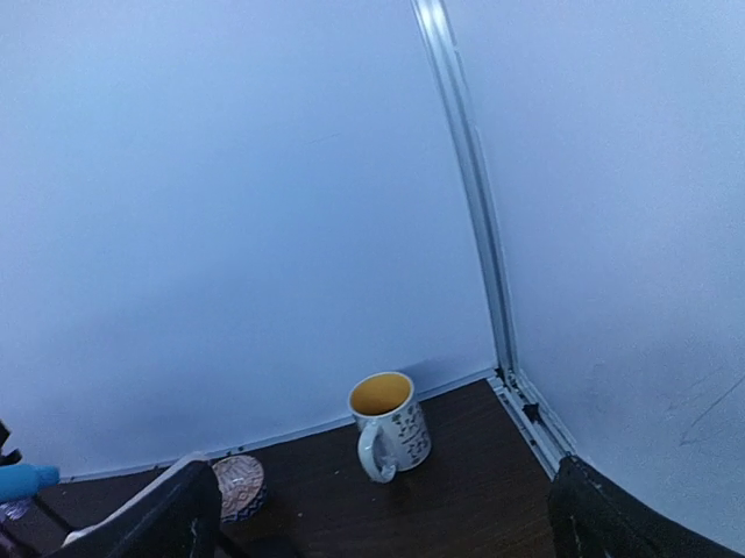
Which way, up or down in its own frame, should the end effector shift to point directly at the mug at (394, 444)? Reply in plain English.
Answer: In gripper coordinates, the vertical direction toward the mug at (394, 444) is down.
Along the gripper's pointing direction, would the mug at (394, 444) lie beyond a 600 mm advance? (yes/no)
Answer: no
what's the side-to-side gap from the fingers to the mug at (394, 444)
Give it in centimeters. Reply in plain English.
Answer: The lateral shift required before the jaws line up with the mug at (394, 444) is 1.7 cm right.
